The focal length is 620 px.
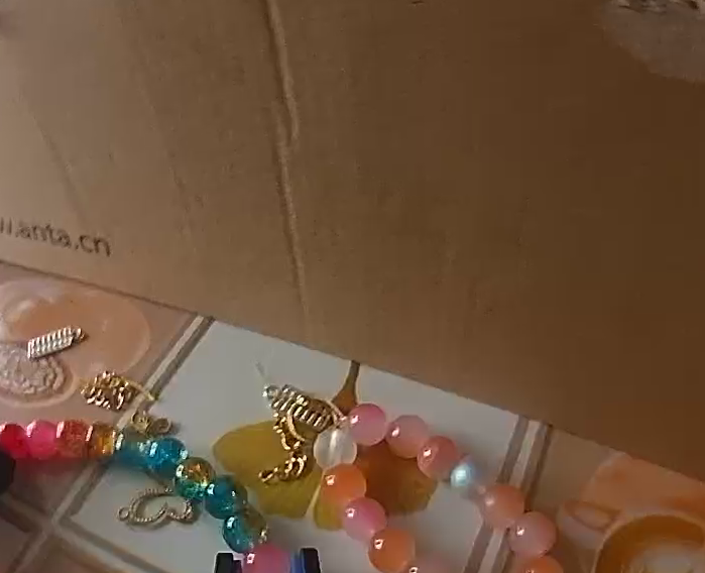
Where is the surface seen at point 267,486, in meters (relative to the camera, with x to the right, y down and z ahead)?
(-0.021, 0.050, 0.148)

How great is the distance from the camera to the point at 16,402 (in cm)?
16.9

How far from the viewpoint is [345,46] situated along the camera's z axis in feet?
0.340

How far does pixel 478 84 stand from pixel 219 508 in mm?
110

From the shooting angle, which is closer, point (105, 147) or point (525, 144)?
point (525, 144)

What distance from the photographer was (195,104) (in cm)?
12.7

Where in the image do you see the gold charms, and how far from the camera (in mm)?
(300, 426), 160 mm

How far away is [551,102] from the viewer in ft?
0.311

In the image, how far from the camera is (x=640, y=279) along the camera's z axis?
0.361 feet

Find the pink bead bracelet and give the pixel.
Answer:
(451, 527)

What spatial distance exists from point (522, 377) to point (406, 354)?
3.1 cm

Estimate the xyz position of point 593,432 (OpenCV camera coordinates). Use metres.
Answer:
(0.064, 0.035, 0.151)

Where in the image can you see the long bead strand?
[158,466]

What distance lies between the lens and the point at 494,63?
9.5 centimetres

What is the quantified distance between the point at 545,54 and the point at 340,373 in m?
0.109

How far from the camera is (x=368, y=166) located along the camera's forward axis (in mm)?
121

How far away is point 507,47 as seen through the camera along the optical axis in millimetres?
92

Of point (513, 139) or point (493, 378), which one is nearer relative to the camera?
point (513, 139)

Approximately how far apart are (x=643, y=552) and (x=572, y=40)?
117 mm
